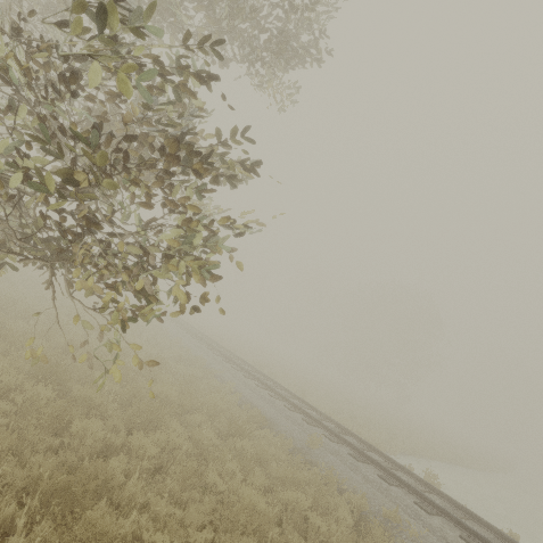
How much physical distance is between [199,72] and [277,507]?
6756 millimetres

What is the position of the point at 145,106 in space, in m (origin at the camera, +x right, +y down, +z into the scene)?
(-1.28, -1.70, 3.89)

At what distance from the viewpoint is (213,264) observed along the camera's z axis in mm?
4413

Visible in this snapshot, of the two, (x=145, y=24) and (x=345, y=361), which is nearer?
(x=145, y=24)

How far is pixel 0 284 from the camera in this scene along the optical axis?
1530 cm

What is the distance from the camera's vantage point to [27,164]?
3907mm

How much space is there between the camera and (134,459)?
20.8 ft

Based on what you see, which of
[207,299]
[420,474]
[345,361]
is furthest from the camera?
[345,361]

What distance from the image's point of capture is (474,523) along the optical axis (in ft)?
30.3

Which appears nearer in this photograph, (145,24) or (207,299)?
(145,24)

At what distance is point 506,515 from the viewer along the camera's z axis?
652 inches

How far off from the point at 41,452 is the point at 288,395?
12.1 m

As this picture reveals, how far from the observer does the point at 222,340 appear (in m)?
30.4

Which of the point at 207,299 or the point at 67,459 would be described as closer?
the point at 207,299

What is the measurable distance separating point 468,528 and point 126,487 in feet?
25.0

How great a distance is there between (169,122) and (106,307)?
2.40 m

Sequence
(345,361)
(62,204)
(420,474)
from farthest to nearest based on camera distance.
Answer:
(345,361) → (420,474) → (62,204)

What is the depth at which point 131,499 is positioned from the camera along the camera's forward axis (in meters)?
5.30
